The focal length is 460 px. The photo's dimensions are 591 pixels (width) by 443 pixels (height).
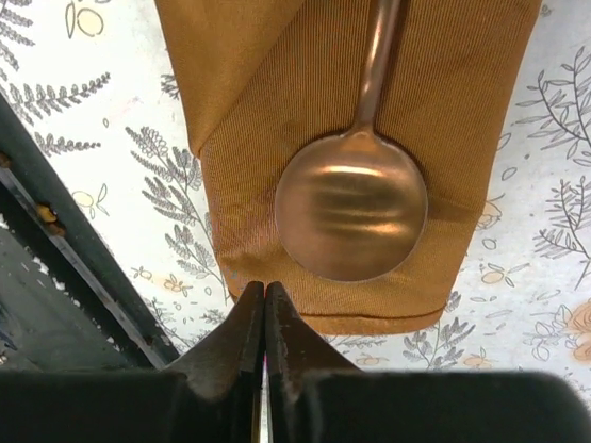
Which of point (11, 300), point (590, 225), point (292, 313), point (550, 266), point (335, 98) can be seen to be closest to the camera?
point (292, 313)

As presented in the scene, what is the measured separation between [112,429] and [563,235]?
200mm

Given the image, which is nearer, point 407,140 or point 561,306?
point 407,140

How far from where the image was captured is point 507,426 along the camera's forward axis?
0.03m

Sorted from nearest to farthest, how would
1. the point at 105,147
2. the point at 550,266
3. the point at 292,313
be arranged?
the point at 292,313
the point at 105,147
the point at 550,266

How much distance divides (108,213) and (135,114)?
53 mm

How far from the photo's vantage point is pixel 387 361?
28.0 centimetres

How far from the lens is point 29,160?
18.2cm

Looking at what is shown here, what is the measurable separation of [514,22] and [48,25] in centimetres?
12.0

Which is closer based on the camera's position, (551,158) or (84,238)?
(551,158)

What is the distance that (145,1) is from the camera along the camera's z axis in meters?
0.12

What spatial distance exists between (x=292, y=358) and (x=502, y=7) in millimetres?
91

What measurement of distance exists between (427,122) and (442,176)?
2.0 centimetres

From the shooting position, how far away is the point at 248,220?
0.16 metres

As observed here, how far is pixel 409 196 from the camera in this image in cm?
14.3

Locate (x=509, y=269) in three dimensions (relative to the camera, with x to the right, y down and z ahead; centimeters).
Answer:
(9.4, 2.1, 20.8)

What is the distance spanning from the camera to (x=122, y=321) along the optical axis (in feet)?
0.90

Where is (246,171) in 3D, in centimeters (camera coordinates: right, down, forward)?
(-1.6, -1.6, 14.7)

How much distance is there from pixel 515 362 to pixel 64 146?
0.27 metres

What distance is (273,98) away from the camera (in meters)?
0.13

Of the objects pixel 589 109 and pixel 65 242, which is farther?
pixel 65 242

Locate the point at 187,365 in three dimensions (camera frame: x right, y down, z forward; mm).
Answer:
(-19, 25, 79)

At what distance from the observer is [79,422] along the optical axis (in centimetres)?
3.1
